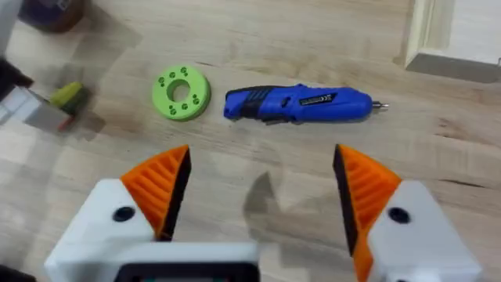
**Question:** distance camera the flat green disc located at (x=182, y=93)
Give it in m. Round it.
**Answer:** It's roughly 0.46 m from the lens.

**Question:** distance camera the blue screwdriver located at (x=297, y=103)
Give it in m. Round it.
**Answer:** It's roughly 0.39 m from the lens.

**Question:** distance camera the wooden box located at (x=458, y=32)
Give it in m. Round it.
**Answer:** It's roughly 0.37 m from the lens.

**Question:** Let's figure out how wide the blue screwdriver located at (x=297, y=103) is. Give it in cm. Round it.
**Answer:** Around 5 cm across.

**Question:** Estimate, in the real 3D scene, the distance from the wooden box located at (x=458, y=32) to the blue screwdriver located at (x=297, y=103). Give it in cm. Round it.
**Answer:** Close to 22 cm.

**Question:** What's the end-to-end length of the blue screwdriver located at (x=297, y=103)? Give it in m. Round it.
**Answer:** Around 0.20 m, longest side.

